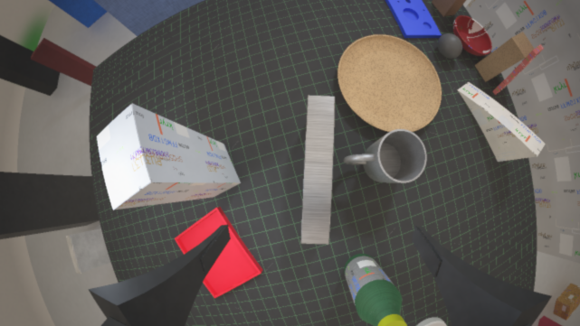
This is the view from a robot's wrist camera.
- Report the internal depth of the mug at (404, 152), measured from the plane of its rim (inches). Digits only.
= 4
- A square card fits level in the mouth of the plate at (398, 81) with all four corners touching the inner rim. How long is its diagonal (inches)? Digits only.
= 8
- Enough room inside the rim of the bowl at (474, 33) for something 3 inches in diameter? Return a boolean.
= true
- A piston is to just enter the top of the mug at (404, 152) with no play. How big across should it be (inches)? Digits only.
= 3
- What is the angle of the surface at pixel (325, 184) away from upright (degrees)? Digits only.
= 90
